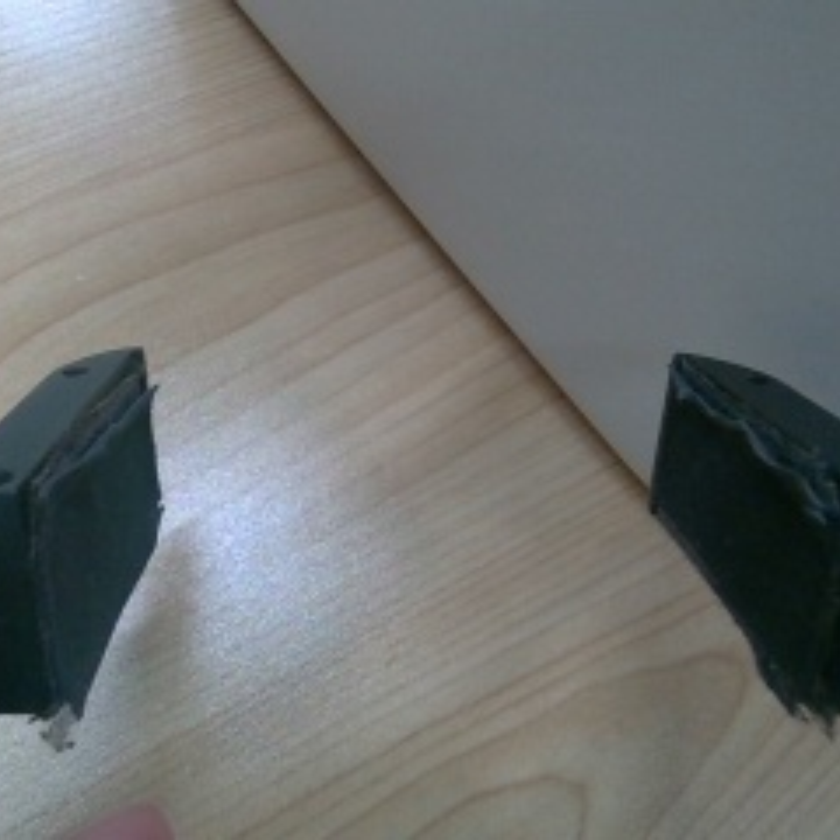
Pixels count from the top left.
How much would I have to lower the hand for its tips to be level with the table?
I'd estimate 33 millimetres.
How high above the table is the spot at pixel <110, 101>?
Its height is 0 millimetres.
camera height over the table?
The camera is at 127 millimetres.
